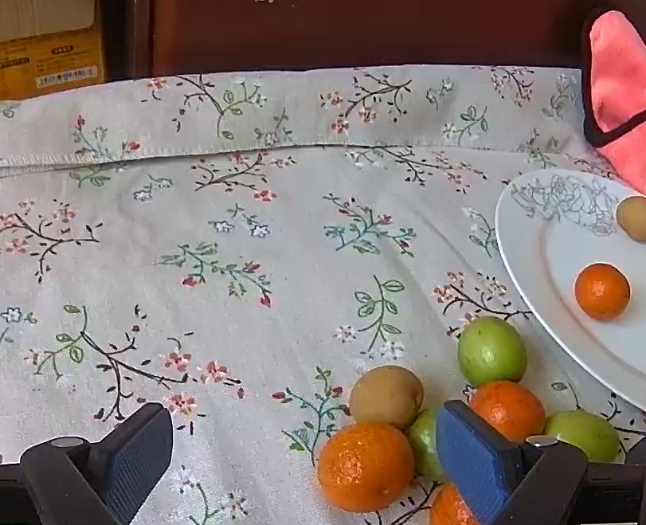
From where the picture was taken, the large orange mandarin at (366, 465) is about 188mm away.
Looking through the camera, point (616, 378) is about 248mm away.
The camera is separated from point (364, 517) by 202mm.
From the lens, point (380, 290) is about 278mm away.
